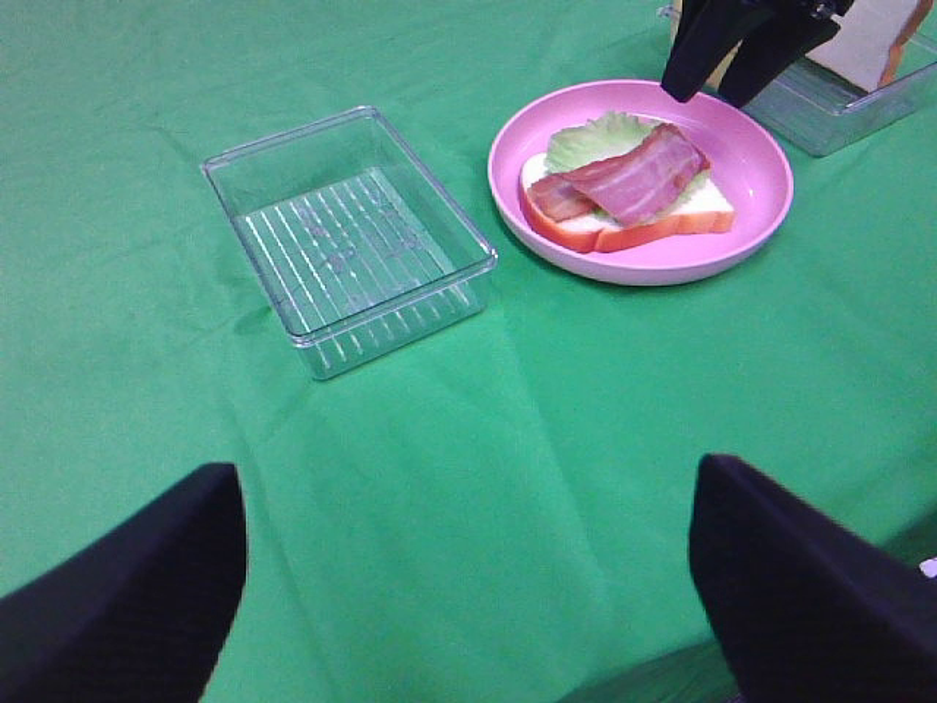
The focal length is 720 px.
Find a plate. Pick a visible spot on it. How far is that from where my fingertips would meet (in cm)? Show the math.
Where the fingertips would meet: at (465, 509), depth ≈ 12.1 cm
Plate: at (753, 176), depth ≈ 52.9 cm
Ahead = object depth − fingertip depth = 52.9 − 12.1 = 40.8 cm
Right of the fingertips ≈ 20.9 cm
Down from the fingertips ≈ -13.6 cm
Total distance = √(ahead² + right² + down²) = √(40.8² + 20.9² + (-13.6)²) = 47.8 cm
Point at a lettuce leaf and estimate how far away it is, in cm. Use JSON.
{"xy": [609, 135], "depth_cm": 54.2}
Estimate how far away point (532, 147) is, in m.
0.558
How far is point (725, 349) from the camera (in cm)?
44.4
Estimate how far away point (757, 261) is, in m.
0.491
